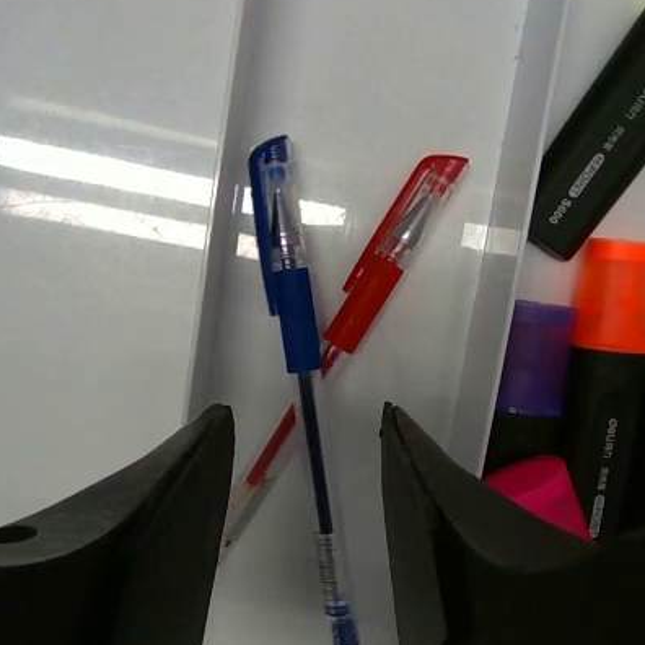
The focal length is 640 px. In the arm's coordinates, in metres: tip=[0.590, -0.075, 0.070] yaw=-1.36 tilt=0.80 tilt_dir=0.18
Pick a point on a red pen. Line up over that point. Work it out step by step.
Red pen: at (381, 266)
Where the gripper would land: (307, 392)
Offset right in the picture ≈ 0.022 m
Offset up in the picture ≈ 0.038 m
Picture right, in the arm's axes = (cos(yaw), sin(yaw)) = (cos(-1.36), sin(-1.36)) = (0.209, -0.978)
Picture up, in the arm's axes = (-sin(yaw), cos(yaw)) = (0.978, 0.209)
Move = offset right × picture right + offset up × picture up = 0.022 × (0.209, -0.978) + 0.038 × (0.978, 0.209) = (0.042, -0.014) m
Goal = tip + move = (0.590, -0.075) + (0.042, -0.014) = (0.632, -0.089) m
Distance to move = √(0.042² + (-0.014)²) = 0.044 m
Lined up before the move (within 0.02 m)? 0.044 ≥ 0.02, so no
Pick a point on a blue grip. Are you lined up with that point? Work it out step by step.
Blue grip: at (293, 298)
Where the gripper would land: (307, 392)
Offset right in the picture ≈ -0.004 m
Offset up in the picture ≈ 0.028 m
Picture right, in the arm's axes = (cos(yaw), sin(yaw)) = (cos(-1.36), sin(-1.36)) = (0.209, -0.978)
Picture up, in the arm's axes = (-sin(yaw), cos(yaw)) = (0.978, 0.209)
Move = offset right × picture right + offset up × picture up = -0.004 × (0.209, -0.978) + 0.028 × (0.978, 0.209) = (0.027, 0.010) m
Goal = tip + move = (0.590, -0.075) + (0.027, 0.010) = (0.617, -0.065) m
Distance to move = √(0.027² + 0.010²) = 0.029 m
Lined up (within 0.02 m)? 0.029 ≥ 0.02, so no
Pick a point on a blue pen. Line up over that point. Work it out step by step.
Blue pen: at (276, 209)
Where the gripper would land: (307, 392)
Offset right in the picture ≈ -0.009 m
Offset up in the picture ≈ 0.054 m
Picture right, in the arm's axes = (cos(yaw), sin(yaw)) = (cos(-1.36), sin(-1.36)) = (0.209, -0.978)
Picture up, in the arm's axes = (-sin(yaw), cos(yaw)) = (0.978, 0.209)
Move = offset right × picture right + offset up × picture up = -0.009 × (0.209, -0.978) + 0.054 × (0.978, 0.209) = (0.051, 0.020) m
Goal = tip + move = (0.590, -0.075) + (0.051, 0.020) = (0.641, -0.055) m
Distance to move = √(0.051² + 0.020²) = 0.055 m
Lined up before the move (within 0.02 m)? 0.055 ≥ 0.02, so no
